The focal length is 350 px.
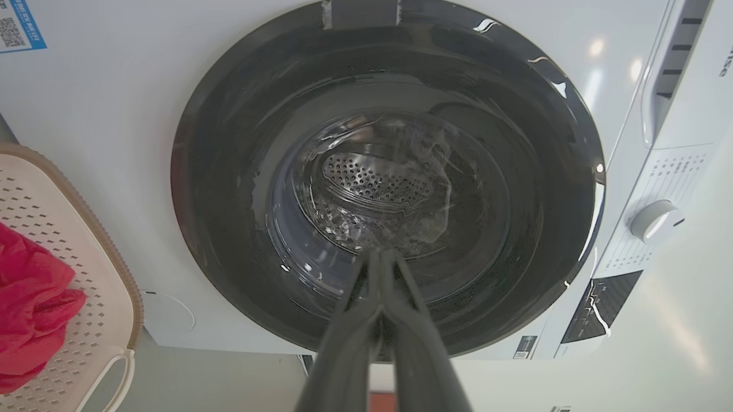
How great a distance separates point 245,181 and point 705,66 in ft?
1.591

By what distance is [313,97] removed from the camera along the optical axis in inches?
13.85

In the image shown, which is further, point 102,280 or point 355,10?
point 102,280

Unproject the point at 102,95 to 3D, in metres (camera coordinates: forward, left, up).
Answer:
(0.383, 0.288, 0.121)

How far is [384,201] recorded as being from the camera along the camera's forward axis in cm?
47.9

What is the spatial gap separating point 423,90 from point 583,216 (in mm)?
224

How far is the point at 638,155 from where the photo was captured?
358 millimetres

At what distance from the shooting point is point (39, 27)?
1.143ft

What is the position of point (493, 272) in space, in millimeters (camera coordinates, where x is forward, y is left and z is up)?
(460, -171, -90)

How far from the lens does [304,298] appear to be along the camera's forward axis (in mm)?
501

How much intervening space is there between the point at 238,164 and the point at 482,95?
10.59 inches

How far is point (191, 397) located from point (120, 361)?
0.416m

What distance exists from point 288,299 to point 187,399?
0.499 meters

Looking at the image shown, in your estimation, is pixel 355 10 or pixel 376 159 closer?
pixel 355 10

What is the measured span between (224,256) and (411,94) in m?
0.311

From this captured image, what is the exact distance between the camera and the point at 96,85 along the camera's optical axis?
37.7cm

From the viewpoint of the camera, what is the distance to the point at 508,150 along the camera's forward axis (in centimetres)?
36.3

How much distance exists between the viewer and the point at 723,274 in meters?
0.488

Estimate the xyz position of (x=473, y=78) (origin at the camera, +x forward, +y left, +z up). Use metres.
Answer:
(0.313, -0.098, 0.117)

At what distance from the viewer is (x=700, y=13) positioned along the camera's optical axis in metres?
0.275
